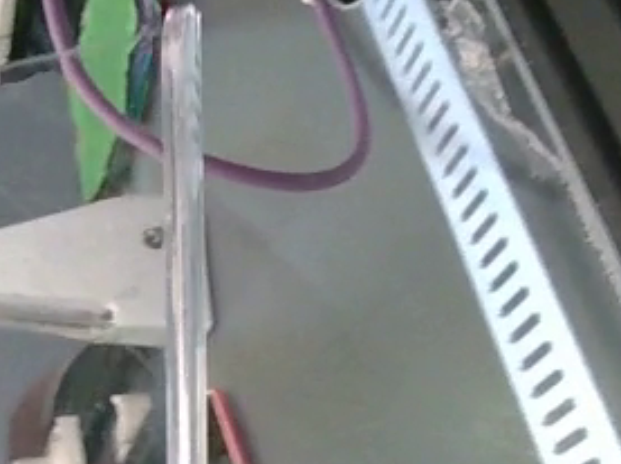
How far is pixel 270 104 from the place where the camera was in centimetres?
52.8

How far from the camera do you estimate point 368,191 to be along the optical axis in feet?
1.388

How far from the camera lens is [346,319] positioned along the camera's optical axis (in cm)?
44.4

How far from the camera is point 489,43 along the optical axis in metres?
0.339

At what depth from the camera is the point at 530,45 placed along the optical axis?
12.55 inches

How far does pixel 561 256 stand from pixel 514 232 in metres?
0.026

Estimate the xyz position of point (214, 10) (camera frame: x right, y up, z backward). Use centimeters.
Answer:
(-6.6, 15.0, -61.0)

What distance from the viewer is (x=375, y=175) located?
41.6 centimetres

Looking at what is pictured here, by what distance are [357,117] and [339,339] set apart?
0.114 m

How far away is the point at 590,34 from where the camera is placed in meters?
0.292

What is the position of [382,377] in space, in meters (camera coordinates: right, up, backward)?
(0.034, -0.069, -0.412)

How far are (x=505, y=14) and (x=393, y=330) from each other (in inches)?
5.87

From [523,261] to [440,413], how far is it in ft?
0.278

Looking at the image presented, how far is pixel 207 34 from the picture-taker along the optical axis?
62.6cm

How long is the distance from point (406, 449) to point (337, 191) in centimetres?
13.6

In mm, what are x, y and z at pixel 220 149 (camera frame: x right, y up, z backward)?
(-62, 56, -604)

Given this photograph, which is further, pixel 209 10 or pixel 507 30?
pixel 209 10

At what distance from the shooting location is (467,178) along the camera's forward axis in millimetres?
352

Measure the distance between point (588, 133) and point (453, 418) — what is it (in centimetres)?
13.3

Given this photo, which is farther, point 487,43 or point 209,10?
point 209,10
